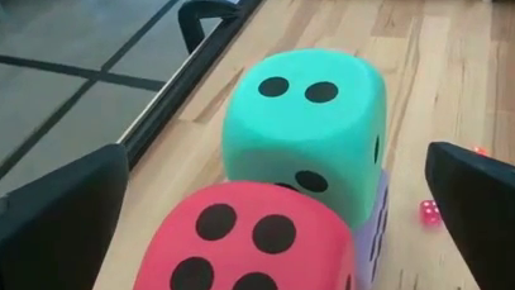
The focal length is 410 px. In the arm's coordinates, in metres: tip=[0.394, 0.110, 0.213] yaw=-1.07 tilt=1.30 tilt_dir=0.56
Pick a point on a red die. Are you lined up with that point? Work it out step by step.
Red die: pixel (252, 248)
Going straight down, the gripper lands at: (314, 281)
Offset right in the image ≈ -0.022 m
Offset up in the image ≈ 0.014 m
Image right, in the arm's axes = (cos(yaw), sin(yaw)) = (cos(-1.07), sin(-1.07)) = (0.480, -0.877)
Image up, in the arm's axes = (-sin(yaw), cos(yaw)) = (0.877, 0.480)
Move = offset right * image right + offset up * image up = -0.022 * (0.480, -0.877) + 0.014 * (0.877, 0.480) = (0.002, 0.026) m
Target = tip + move = (0.394, 0.110) + (0.002, 0.026) = (0.396, 0.136) m
Distance to move = sqrt(0.002^2 + 0.026^2) = 0.026 m
Lined up (within 0.02 m)? 0.026 >= 0.02, so no
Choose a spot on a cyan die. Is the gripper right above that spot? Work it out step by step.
Cyan die: pixel (306, 115)
Going straight down, the gripper lands at: (314, 281)
Offset right in the image ≈ 0.008 m
Offset up in the image ≈ 0.081 m
Image right, in the arm's axes = (cos(yaw), sin(yaw)) = (cos(-1.07), sin(-1.07)) = (0.480, -0.877)
Image up, in the arm's axes = (-sin(yaw), cos(yaw)) = (0.877, 0.480)
Move = offset right * image right + offset up * image up = 0.008 * (0.480, -0.877) + 0.081 * (0.877, 0.480) = (0.075, 0.032) m
Target = tip + move = (0.394, 0.110) + (0.075, 0.032) = (0.469, 0.142) m
Distance to move = sqrt(0.075^2 + 0.032^2) = 0.082 m
Lined up (within 0.02 m)? 0.082 >= 0.02, so no
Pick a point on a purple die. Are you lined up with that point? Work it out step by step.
Purple die: pixel (367, 234)
Going straight down, the gripper lands at: (314, 281)
Offset right in the image ≈ 0.030 m
Offset up in the image ≈ 0.069 m
Image right, in the arm's axes = (cos(yaw), sin(yaw)) = (cos(-1.07), sin(-1.07)) = (0.480, -0.877)
Image up, in the arm's axes = (-sin(yaw), cos(yaw)) = (0.877, 0.480)
Move = offset right * image right + offset up * image up = 0.030 * (0.480, -0.877) + 0.069 * (0.877, 0.480) = (0.075, 0.007) m
Target = tip + move = (0.394, 0.110) + (0.075, 0.007) = (0.469, 0.117) m
Distance to move = sqrt(0.075^2 + 0.007^2) = 0.075 m
Lined up (within 0.02 m)? 0.075 >= 0.02, so no
